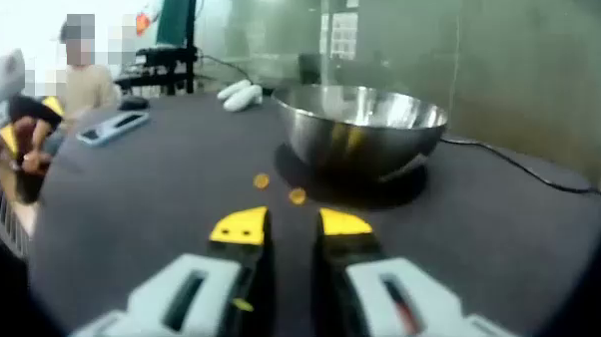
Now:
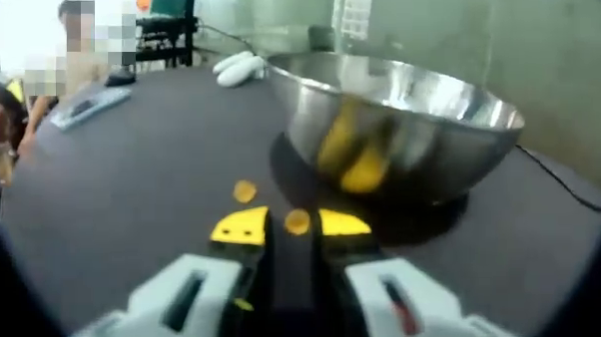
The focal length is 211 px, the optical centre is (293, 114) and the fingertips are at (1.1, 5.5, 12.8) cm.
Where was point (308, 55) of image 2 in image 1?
[300, 87]
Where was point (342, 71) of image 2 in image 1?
[324, 99]
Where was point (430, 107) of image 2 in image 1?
[389, 120]
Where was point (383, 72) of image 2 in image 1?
[353, 97]
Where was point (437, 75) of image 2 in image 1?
[395, 95]
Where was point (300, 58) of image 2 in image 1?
[294, 91]
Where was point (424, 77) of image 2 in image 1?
[385, 97]
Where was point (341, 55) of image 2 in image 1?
[324, 86]
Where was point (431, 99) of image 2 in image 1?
[389, 114]
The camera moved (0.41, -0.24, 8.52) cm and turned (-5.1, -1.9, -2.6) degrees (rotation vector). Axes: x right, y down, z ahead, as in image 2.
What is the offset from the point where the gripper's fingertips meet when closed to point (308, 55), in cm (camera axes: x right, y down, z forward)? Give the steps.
Match in image 1: (300, 87)
Lens distortion: too large to triangulate
Depth ≈ 20.1 cm
Right of the camera ≈ 1.6 cm
Down from the camera ≈ -5.8 cm
Offset = (right, down, depth) - fingertips = (1.6, -5.8, 20.1) - (1.1, 5.5, 12.8) = (0.5, -11.3, 7.3) cm
Would closing now pinch that exact spot? no
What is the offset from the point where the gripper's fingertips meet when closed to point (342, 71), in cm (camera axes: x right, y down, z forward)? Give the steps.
Match in image 1: (324, 99)
Lens distortion: too large to triangulate
Depth ≈ 21.0 cm
Right of the camera ≈ 5.1 cm
Down from the camera ≈ -4.5 cm
Offset = (right, down, depth) - fingertips = (5.1, -4.5, 21.0) - (1.1, 5.5, 12.8) = (4.0, -10.0, 8.2) cm
Would closing now pinch that exact spot? no
